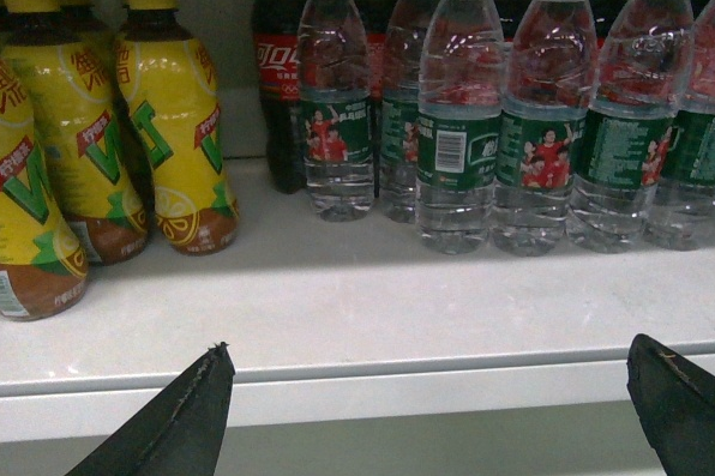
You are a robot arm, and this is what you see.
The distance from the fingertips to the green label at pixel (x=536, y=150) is 288 mm.
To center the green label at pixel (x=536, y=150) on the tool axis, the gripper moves 104 mm to the right and 38 mm down.
